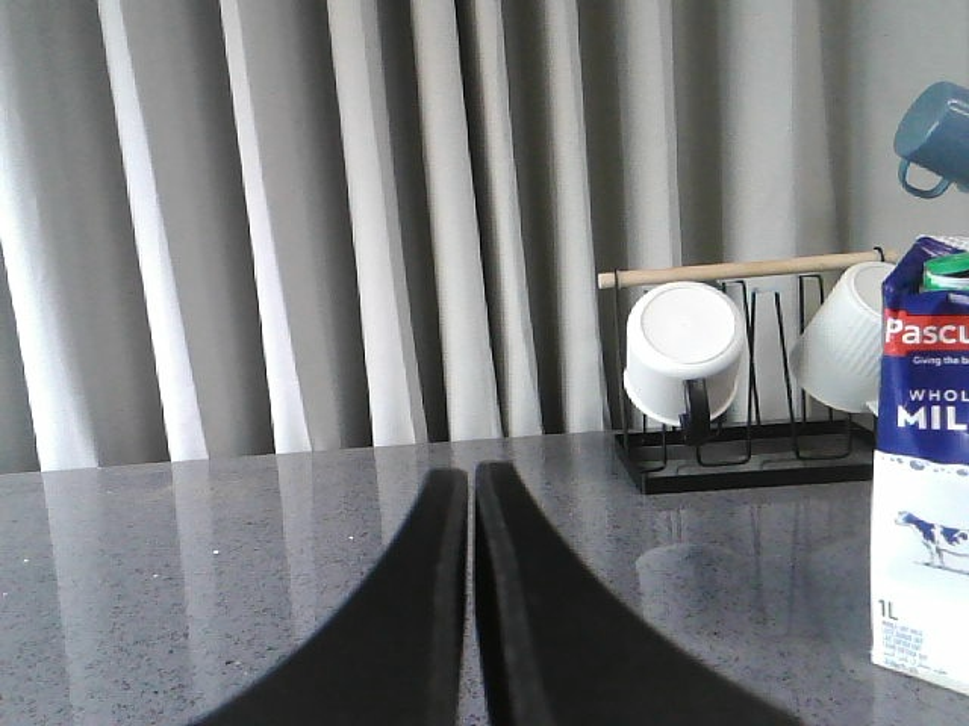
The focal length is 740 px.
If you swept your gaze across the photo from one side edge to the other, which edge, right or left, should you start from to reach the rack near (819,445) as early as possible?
Right.
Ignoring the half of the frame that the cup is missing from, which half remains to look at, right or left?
Right.
